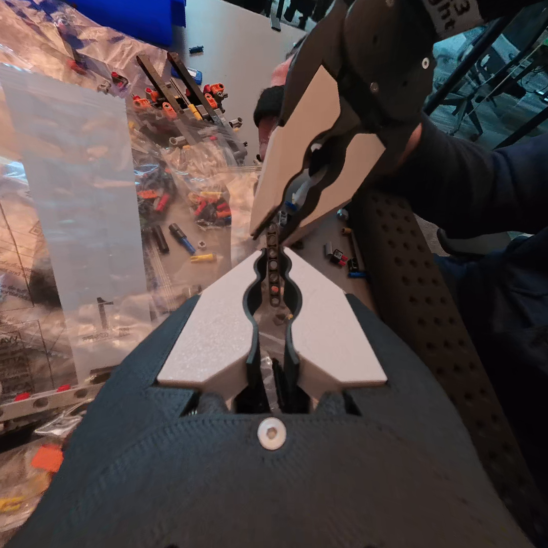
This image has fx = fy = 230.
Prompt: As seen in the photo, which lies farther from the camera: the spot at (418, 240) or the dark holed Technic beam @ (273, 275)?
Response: the spot at (418, 240)

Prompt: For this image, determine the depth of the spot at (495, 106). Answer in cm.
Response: approximately 262.6 cm

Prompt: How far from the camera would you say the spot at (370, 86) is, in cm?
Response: approximately 13.7 cm

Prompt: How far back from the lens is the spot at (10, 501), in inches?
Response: approximately 4.4 in

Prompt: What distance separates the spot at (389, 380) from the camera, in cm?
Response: approximately 6.4 cm

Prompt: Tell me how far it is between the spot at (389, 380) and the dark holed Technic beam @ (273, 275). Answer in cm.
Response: approximately 8.7 cm

